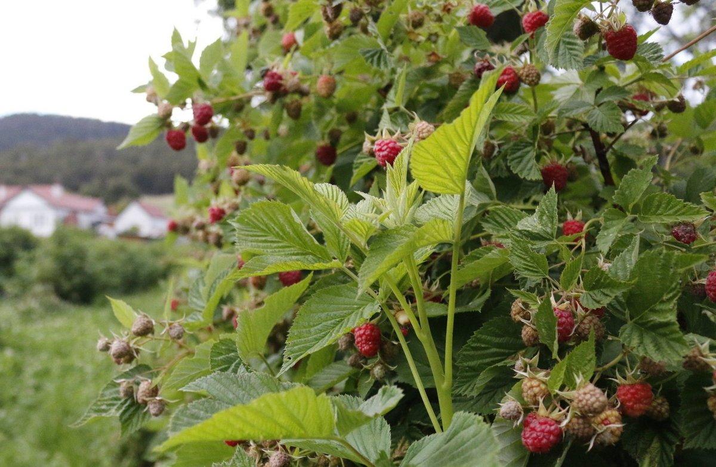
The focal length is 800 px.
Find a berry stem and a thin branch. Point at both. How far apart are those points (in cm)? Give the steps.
Berry stem: pixel (452, 303), depth ≈ 47.3 cm
Thin branch: pixel (601, 156), depth ≈ 65.7 cm
Difference in the image plane ≈ 17.7 cm
Depth difference = 65.7 - 47.3 = 18.4 cm
Straight-line distance = √(difference in the image plane² + depth difference²) = √(17.7² + 18.4²) = 25.5 cm
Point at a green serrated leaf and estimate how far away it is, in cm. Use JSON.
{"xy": [453, 144], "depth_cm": 42.6}
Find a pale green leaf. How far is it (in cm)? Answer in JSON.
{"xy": [266, 420], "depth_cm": 39.8}
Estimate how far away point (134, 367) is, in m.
0.667
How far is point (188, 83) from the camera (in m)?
0.815
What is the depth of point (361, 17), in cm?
75.6
